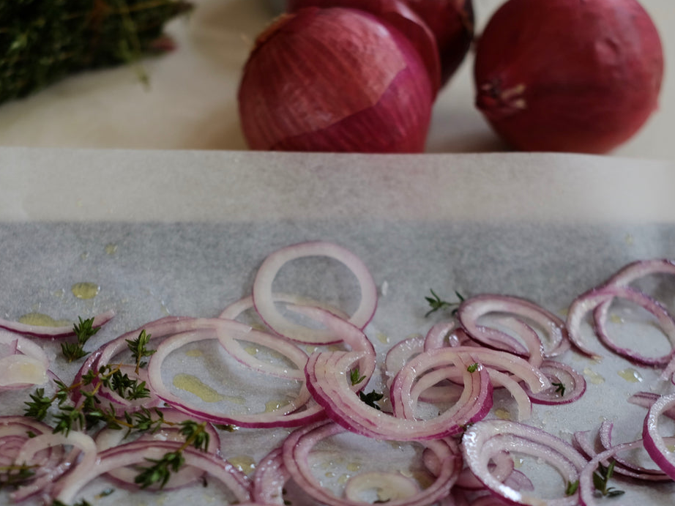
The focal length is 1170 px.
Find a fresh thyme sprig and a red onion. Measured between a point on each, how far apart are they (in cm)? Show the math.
Fresh thyme sprig: at (110, 415), depth ~ 37.6 cm
Red onion: at (334, 86), depth ~ 43.3 cm
Gap across the image ~ 14.0 cm
Depth gap = 43.3 - 37.6 = 5.7 cm
Straight-line distance = sqrt(gap across the image**2 + depth gap**2) = sqrt(14.0**2 + 5.7**2) = 15.1 cm
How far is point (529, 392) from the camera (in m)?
0.403
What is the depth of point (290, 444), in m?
0.378
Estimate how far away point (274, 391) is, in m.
0.403
